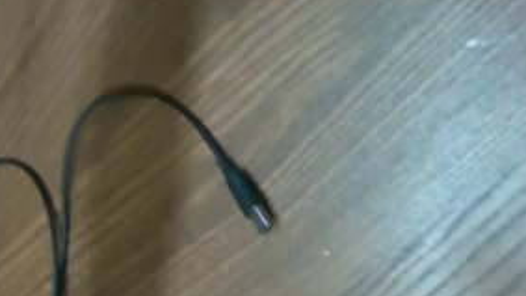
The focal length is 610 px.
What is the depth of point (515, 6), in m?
0.279
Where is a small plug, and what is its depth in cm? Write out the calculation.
Pixel: (246, 192)
Endpoints: (230, 162), (269, 232)
Size in the image = √((269 − 230)² + (232 − 162)²) = 80 px
Physical size ≈ 4.5 cm
Distance from the camera = focal length × physical size / size in the image = 610 × 4.5 / 80 = 34.3 cm
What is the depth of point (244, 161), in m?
0.341
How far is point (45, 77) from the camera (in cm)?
41.3
